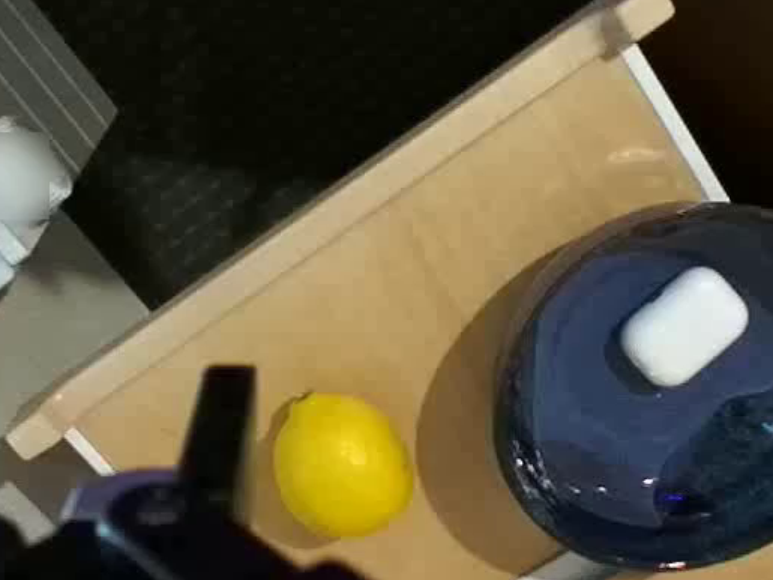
Before I do anything, I need to know how wide the lemon is.
Answer:
Something like 6.6 centimeters.
Checking: how far is the lemon from my camera right now?
Answer:
The lemon sits about 53.6 centimeters away.
distance from camera to the dark blue bowl?
Answer:
57.4 centimeters.
How far apart, point to point, are the dark blue bowl at pixel (668, 477) and the lemon at pixel (341, 462)?
Answer:
Roughly 17.4 centimeters.
